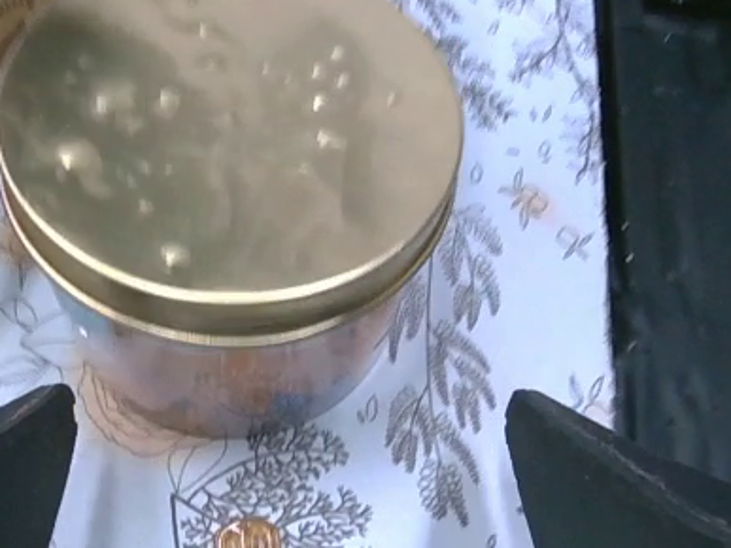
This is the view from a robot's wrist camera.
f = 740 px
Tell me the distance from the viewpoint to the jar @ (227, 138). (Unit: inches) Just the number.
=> 5
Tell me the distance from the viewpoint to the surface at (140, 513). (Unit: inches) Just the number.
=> 6
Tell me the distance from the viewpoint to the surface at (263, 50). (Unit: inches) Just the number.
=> 5
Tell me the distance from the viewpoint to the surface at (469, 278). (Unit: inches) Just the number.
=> 8
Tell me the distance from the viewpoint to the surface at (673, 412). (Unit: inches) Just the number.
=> 7
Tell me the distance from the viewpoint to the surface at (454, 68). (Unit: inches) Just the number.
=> 9
